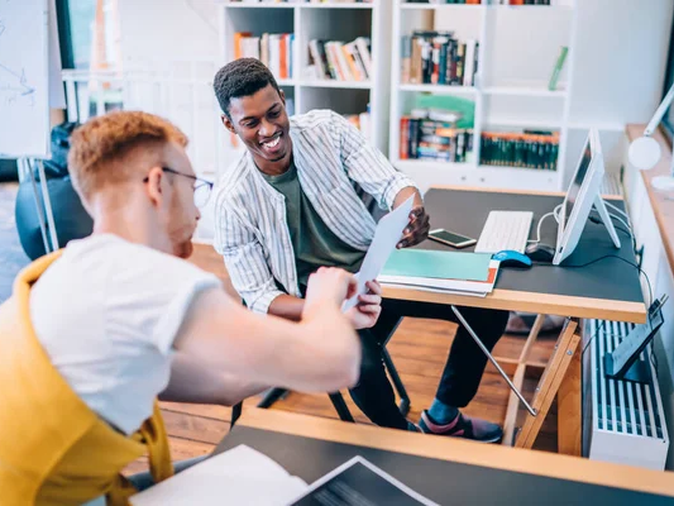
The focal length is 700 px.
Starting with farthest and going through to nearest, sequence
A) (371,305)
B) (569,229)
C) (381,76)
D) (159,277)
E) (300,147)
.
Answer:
(381,76) → (300,147) → (569,229) → (371,305) → (159,277)

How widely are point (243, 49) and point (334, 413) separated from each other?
2.17 meters

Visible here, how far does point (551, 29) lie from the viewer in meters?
4.14

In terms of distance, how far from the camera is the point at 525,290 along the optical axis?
5.58 feet

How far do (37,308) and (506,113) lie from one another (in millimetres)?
3892

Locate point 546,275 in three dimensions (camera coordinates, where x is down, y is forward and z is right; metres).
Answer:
(0.06, 1.80, 0.54)

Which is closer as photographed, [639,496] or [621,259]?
[639,496]

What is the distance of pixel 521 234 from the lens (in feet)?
6.73

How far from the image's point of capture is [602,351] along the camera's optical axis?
7.27 ft

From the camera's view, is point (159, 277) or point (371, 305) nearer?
point (159, 277)

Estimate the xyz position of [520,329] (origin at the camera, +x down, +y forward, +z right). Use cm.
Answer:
(34, 313, 82)

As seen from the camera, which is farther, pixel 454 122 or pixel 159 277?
pixel 454 122

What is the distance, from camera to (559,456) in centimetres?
104

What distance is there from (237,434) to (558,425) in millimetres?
1518

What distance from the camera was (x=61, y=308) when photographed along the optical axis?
0.84 meters

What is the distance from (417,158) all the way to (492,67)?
0.75 metres

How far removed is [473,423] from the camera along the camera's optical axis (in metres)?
2.29

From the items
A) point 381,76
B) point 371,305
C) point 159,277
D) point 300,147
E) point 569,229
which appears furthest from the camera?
point 381,76

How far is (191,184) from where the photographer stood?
41.1 inches

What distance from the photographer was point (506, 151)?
3.73 m

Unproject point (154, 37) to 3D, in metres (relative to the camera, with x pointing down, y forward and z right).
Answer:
(-1.47, 4.80, -1.24)

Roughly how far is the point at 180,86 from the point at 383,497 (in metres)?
4.37

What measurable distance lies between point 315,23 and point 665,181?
2047mm
